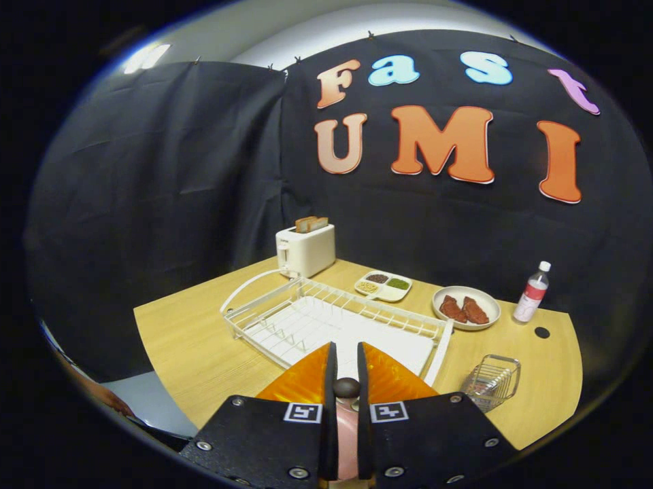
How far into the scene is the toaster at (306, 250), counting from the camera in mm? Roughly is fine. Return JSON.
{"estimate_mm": 631}
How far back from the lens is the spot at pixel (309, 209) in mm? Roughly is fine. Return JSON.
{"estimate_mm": 1075}
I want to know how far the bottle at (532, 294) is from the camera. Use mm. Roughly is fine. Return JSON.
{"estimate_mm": 346}
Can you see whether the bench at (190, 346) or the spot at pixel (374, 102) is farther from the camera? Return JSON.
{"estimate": "spot at pixel (374, 102)"}
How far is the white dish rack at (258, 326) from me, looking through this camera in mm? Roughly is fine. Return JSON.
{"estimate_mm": 435}
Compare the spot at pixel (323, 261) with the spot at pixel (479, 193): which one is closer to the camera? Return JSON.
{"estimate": "spot at pixel (479, 193)"}
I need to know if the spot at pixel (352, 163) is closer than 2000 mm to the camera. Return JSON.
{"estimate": true}
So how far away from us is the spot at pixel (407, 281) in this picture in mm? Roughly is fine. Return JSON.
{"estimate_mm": 639}
